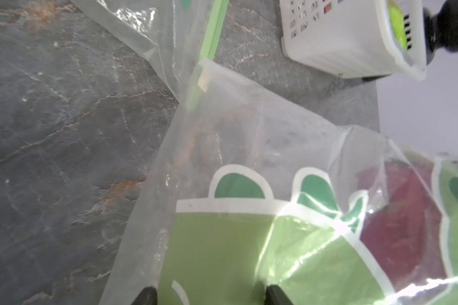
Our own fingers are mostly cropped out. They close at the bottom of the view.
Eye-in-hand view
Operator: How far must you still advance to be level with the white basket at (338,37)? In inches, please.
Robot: roughly 7.4 in
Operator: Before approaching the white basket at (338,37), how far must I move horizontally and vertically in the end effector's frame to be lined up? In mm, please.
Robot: right: 130 mm and up: 106 mm
